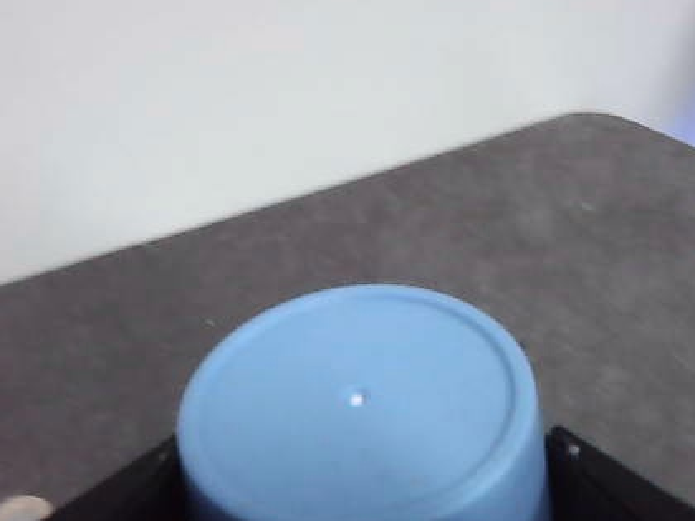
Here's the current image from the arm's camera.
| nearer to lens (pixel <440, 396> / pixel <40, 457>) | Pixel <440, 396> |
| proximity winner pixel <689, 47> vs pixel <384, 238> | Pixel <384, 238> |
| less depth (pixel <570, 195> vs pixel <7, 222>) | Pixel <7, 222> |
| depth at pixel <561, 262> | 619 millimetres |
